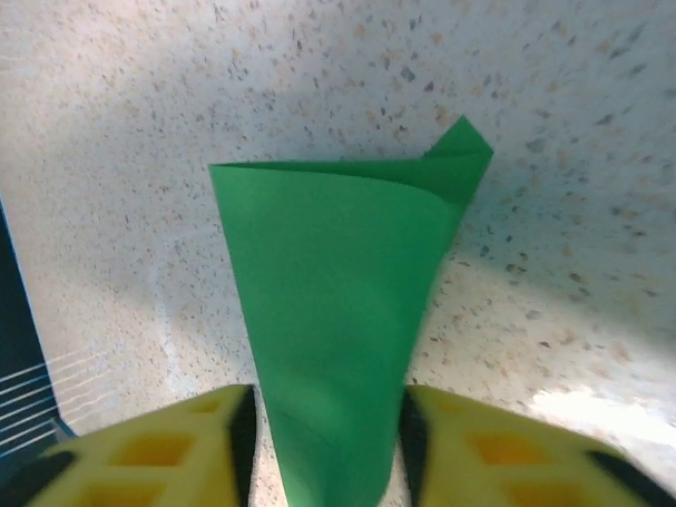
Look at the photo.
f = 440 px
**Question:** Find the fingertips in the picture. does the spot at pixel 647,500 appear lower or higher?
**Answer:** Lower

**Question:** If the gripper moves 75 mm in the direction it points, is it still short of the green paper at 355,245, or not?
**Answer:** No

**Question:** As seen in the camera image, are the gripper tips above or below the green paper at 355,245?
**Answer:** Below

